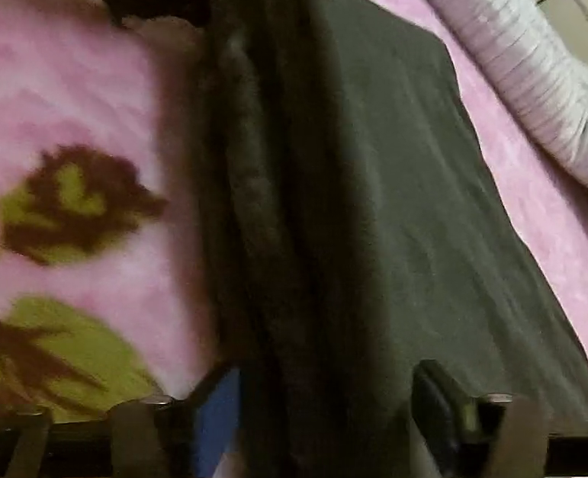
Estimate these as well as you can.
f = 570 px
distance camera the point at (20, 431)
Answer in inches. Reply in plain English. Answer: The distance from the camera to the point at (20, 431) is 3.1in.
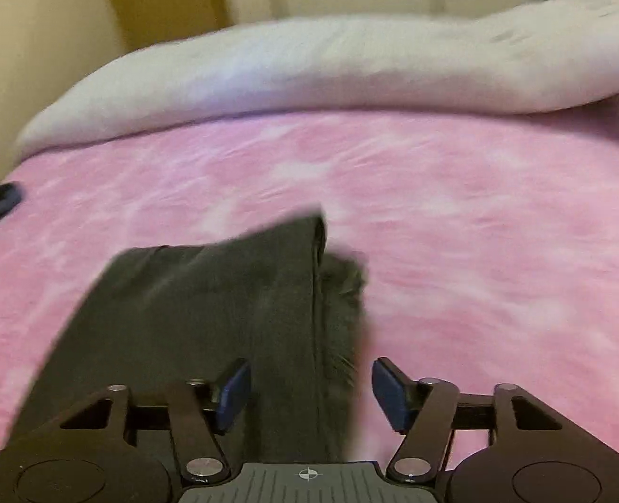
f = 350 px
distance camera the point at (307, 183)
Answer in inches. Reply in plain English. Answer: The distance from the camera to the point at (307, 183) is 18.0in.
